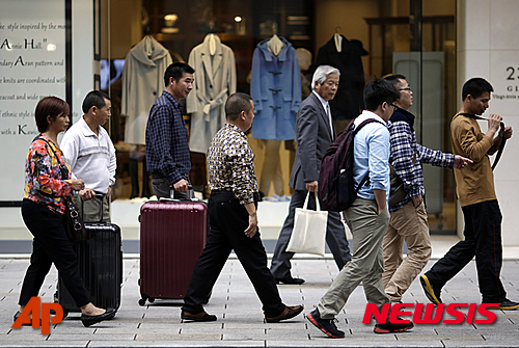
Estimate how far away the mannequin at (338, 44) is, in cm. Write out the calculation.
Opposite edges: (338, 33), (338, 52)
True size ~ 25.3 cm
Size in pixels = 52 - 33 = 19 px
Focal length ~ 1390 px
Depth = focal length * true size / size in pixels = 1390 * 25.3 / 19 = 1850.9 cm
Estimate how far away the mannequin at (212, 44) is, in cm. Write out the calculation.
Opposite edges: (212, 33), (212, 55)
True size ~ 29.2 cm
Size in pixels = 55 - 33 = 22 px
Depth = focal length * true size / size in pixels = 1390 * 29.2 / 22 = 1844.9 cm
